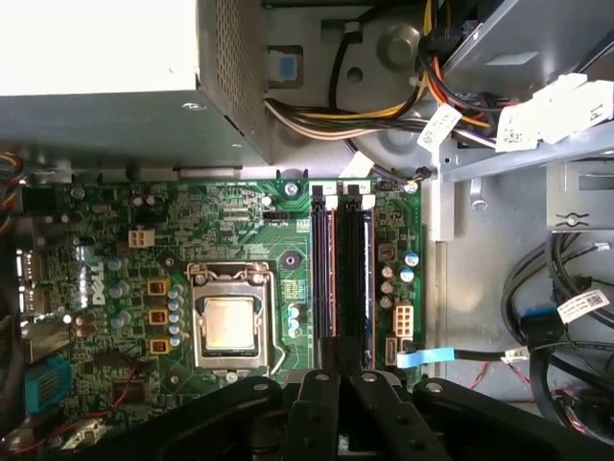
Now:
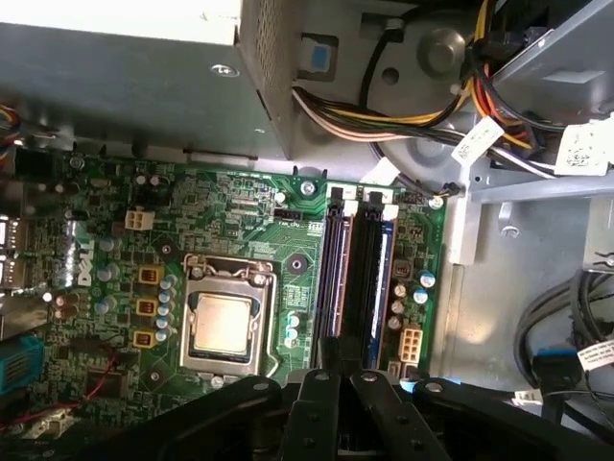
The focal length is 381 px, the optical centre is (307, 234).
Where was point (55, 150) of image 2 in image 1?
[55, 184]
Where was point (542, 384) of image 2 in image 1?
[529, 341]
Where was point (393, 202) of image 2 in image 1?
[371, 191]
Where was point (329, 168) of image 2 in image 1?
[309, 167]
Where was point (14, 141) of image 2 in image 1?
[19, 181]
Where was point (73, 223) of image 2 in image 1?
[81, 248]
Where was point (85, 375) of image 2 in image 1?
[111, 385]
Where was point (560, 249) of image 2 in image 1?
[534, 215]
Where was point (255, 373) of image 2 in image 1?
[265, 364]
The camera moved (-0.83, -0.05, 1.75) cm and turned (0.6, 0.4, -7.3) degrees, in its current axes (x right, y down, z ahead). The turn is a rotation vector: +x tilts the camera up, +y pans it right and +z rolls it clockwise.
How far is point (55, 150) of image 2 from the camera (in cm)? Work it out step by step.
In image 1: (55, 184)
Lens distortion: small
With the camera's turn undone = (55, 184) rotated by (-0.6, -0.4, 7.3) degrees = (60, 156)
Disparity in y = 156 − 150 = 6 px, too small to triangulate
Depth by eye ≈ 21.3 cm
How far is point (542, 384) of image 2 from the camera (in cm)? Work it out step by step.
In image 1: (529, 341)
Lens distortion: small
With the camera's turn undone = (529, 341) rotated by (-0.6, -0.4, 7.3) degrees = (511, 372)
Disparity in x = 511 − 542 = -31 px
Pixels from centre = 511 − 307 = 204 px
Depth = (focal length × move right − pixels from centre × move ahead) ÷ disparity = (381 × (-0.83) − 204 × 1.75) ÷ (-31) = (-316.23 − 357) ÷ (-31) = -673.23 ÷ (-31) = 21.7 cm
